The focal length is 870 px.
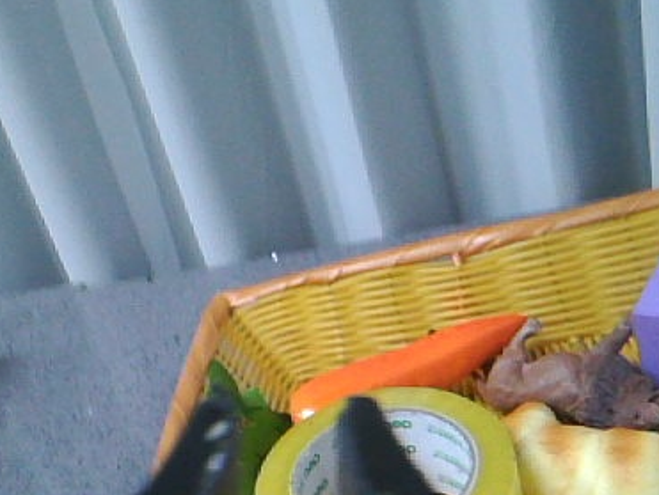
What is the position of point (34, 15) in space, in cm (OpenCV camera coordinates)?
(-23.3, -18.4, 67.4)

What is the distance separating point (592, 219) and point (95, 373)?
1.159ft

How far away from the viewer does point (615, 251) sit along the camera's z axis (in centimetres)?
49.5

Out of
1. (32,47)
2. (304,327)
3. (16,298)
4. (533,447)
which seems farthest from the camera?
(16,298)

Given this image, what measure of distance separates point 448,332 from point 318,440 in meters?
0.110

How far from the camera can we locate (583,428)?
0.386 m

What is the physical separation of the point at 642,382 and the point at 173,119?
0.405 m

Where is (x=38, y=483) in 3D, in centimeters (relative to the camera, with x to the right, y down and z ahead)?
(-17.4, 14.1, 51.8)

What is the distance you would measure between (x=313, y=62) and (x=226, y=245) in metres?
0.173

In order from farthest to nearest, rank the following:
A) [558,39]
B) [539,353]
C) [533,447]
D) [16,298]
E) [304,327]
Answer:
[16,298]
[558,39]
[304,327]
[539,353]
[533,447]

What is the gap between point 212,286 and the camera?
2.285 feet

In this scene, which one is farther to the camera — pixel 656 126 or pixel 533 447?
pixel 656 126

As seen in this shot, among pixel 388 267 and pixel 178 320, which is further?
pixel 178 320

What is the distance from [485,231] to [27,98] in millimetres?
397

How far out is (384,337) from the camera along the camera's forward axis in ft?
1.705

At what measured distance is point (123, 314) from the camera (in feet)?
2.267

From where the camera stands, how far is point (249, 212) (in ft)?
2.371

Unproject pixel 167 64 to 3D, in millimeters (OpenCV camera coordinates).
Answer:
(-124, -140, 656)

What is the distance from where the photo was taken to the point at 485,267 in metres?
0.508

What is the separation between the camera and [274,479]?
379 mm

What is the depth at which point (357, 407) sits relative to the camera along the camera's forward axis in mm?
112

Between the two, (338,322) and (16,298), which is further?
(16,298)

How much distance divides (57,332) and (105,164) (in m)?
0.150
